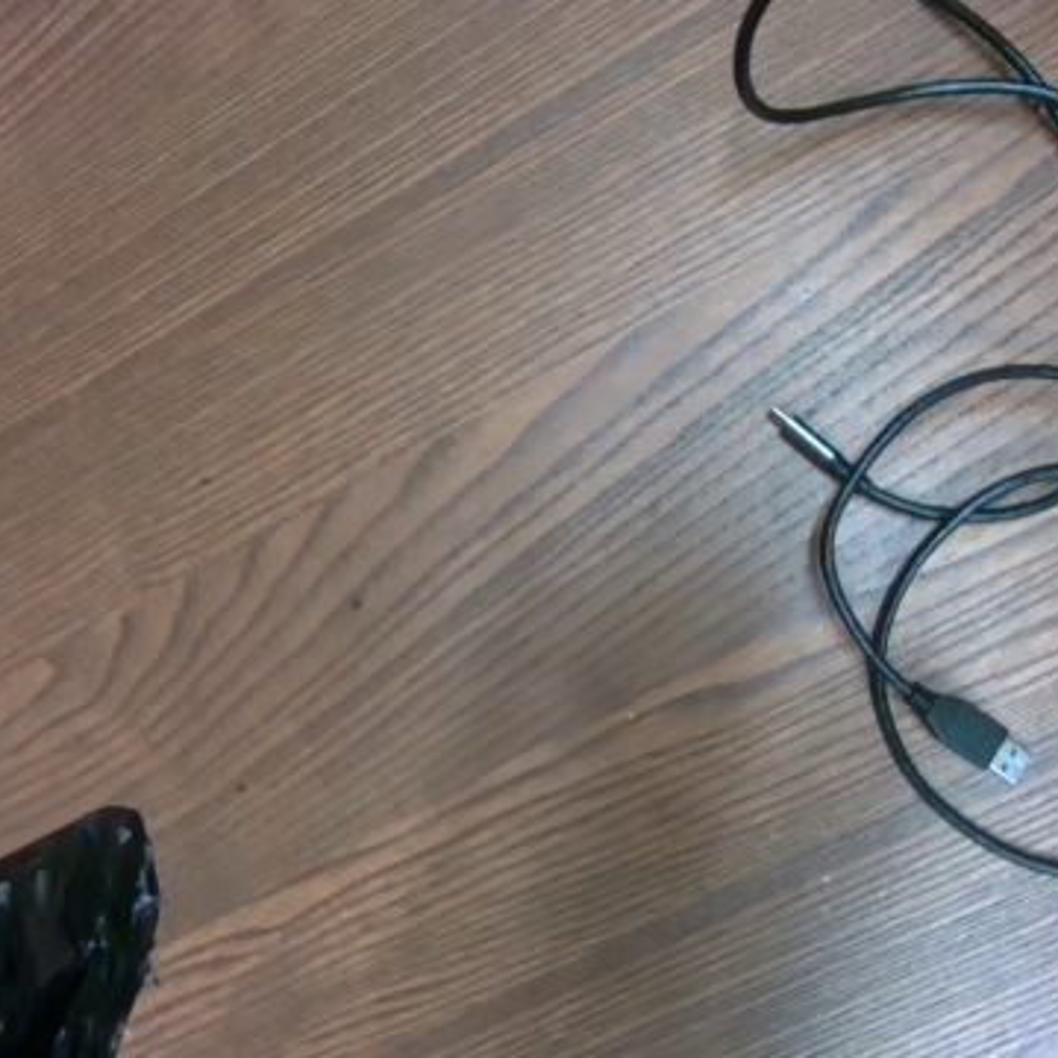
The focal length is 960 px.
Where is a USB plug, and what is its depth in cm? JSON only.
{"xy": [965, 730], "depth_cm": 32.0}
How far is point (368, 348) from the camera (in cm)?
36.3
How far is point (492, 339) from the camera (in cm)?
35.7
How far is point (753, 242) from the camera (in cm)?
34.4
